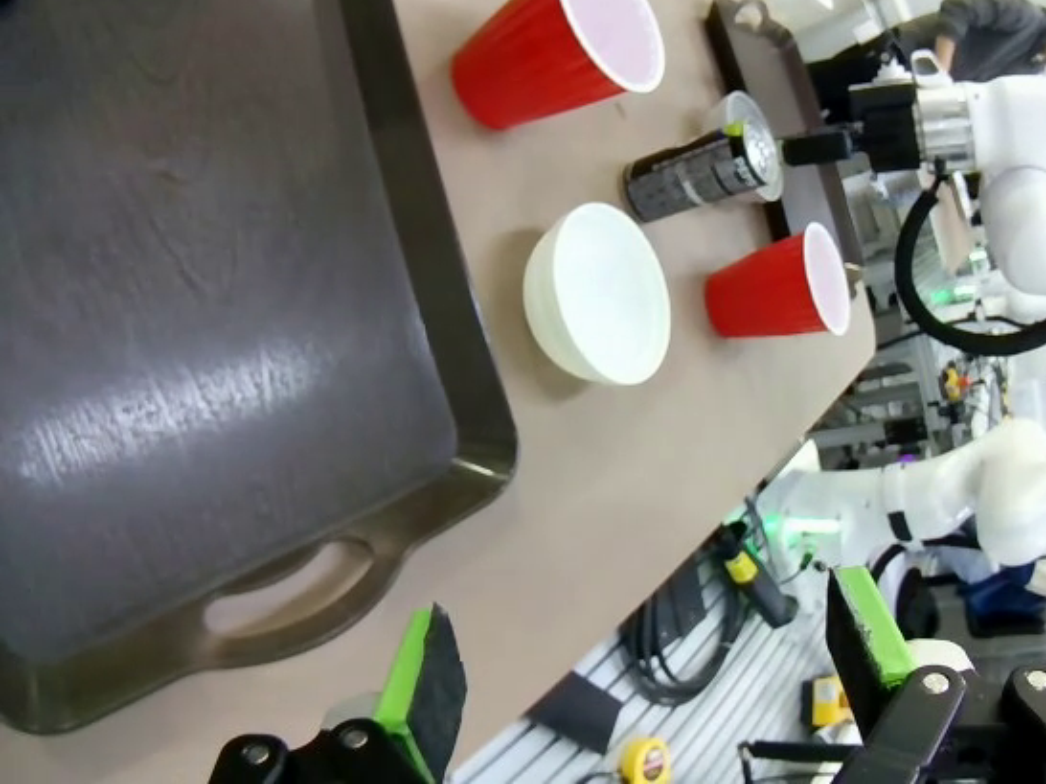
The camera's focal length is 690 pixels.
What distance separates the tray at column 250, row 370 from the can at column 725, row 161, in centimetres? 33.4 cm.
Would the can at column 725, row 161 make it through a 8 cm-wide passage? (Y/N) Y.
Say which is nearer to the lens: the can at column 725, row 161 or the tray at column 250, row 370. The tray.
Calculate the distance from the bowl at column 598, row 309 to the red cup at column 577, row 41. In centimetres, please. 16.5 cm.
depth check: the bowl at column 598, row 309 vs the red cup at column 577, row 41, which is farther The bowl.
